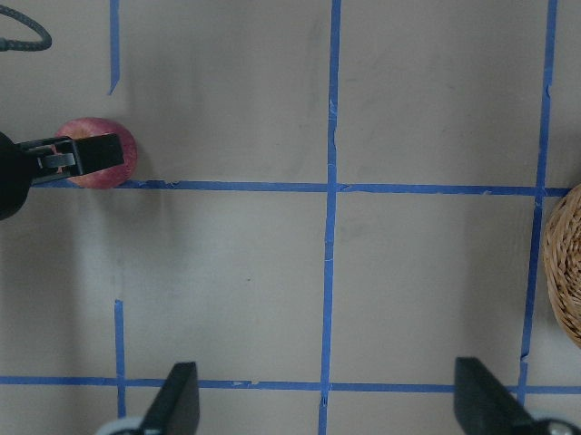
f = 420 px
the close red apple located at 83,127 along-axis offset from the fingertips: 0.278 m
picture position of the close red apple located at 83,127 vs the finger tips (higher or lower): higher
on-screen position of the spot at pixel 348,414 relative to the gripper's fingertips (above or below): below
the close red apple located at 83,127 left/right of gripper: left
